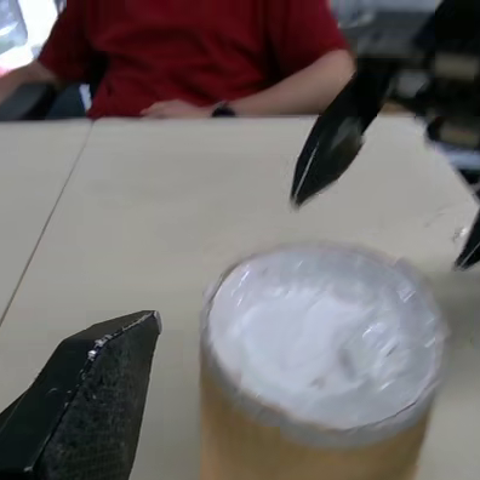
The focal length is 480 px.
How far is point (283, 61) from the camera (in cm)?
83.7
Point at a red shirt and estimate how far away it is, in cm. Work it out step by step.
Position in the image: (195, 51)
Edge pixels: (39, 58), (318, 58)
Size in pixels = 318 - 39 = 279 px
Real size ~ 51.2 cm
Depth = focal length * real size / size in pixels = 480 * 51.2 / 279 = 88.1 cm
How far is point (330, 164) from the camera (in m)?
0.201
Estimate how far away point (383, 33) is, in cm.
19.5
